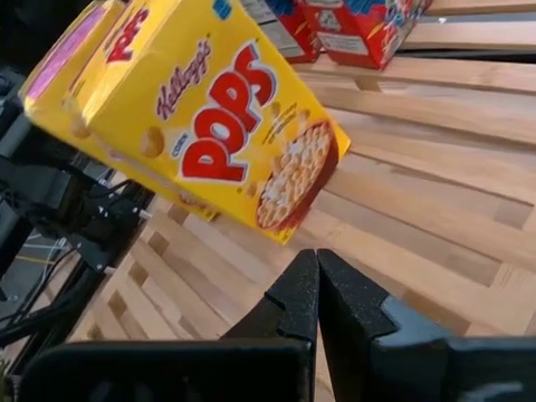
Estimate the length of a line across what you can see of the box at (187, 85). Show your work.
Physical span ≈ 11.8 cm
Endpoints: (109, 35), (328, 176)
Span in pixels = √((328 − 109)² + (176 − 35)²) = 260 px
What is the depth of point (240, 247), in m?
0.216
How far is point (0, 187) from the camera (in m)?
0.477
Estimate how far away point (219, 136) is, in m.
0.146
